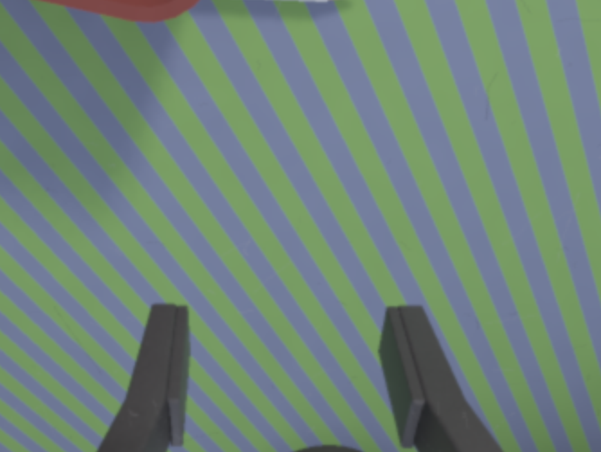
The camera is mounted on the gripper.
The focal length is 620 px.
Input: Could you work out the distance between the spot at (574, 173) and the spot at (517, 328) in m? No need to be exact.
Output: 0.13 m.
Input: How far into the scene is the spot at (564, 231), counting from the camera in m? No need to be exact.
Output: 0.39 m.
Input: At what distance from the camera does the spot at (517, 328) appear in m? No need to be exact.
Output: 0.45 m.
